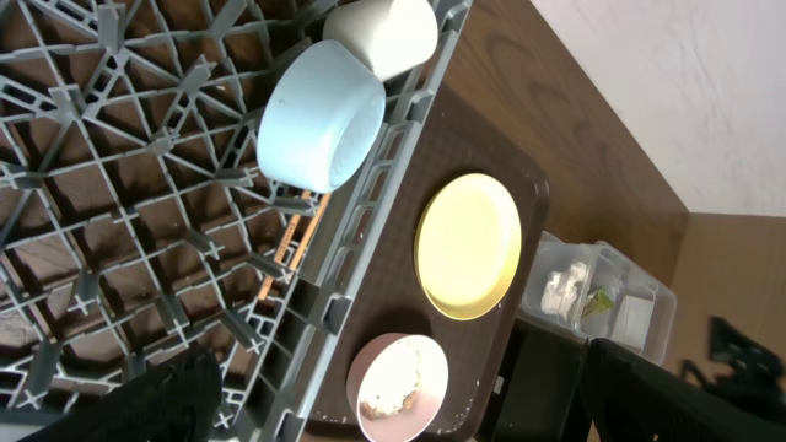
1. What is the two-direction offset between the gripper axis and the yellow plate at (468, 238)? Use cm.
You'd move 9 cm to the right and 18 cm down.
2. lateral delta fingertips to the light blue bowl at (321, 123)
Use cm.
I'd say 5 cm to the left.
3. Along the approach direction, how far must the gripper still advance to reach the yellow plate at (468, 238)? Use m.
0.38 m in the pointing direction.
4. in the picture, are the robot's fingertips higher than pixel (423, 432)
Yes.
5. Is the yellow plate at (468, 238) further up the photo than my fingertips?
Yes.
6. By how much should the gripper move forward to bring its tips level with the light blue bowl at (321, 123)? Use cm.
I'd say 19 cm.
